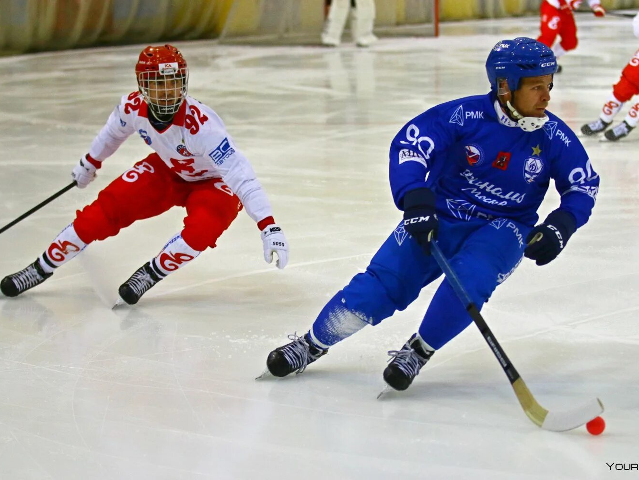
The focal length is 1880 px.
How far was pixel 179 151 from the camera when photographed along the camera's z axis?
6821 mm

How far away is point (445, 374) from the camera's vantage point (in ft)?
18.7

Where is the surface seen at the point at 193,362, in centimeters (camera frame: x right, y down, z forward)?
(-40, 39, 595)

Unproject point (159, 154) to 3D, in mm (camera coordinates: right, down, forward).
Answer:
(-595, -317, 7005)

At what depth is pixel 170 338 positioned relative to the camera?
21.0ft

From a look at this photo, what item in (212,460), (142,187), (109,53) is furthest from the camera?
(109,53)

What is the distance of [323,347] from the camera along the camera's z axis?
5.56 meters

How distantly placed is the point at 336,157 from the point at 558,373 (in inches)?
261

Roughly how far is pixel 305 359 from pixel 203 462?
40.2 inches

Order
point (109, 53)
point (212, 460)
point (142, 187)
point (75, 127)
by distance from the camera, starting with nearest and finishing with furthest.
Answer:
point (212, 460)
point (142, 187)
point (75, 127)
point (109, 53)

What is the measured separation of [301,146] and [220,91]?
5.80 meters

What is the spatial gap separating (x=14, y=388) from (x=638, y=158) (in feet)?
23.6

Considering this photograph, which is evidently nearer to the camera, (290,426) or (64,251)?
(290,426)

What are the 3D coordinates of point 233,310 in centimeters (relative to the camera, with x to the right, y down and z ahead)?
(-32, 26, 700)

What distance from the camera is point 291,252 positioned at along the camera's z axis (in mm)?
8352

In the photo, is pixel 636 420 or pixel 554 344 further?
pixel 554 344

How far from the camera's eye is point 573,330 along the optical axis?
6.42m

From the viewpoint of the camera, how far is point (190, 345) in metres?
6.25

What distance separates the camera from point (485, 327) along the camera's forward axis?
4.95 meters

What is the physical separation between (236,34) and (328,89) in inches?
452

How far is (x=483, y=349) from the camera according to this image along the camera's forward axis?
20.0 feet

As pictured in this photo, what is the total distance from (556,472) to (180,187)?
3141 mm

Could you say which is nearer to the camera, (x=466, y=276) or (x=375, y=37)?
(x=466, y=276)
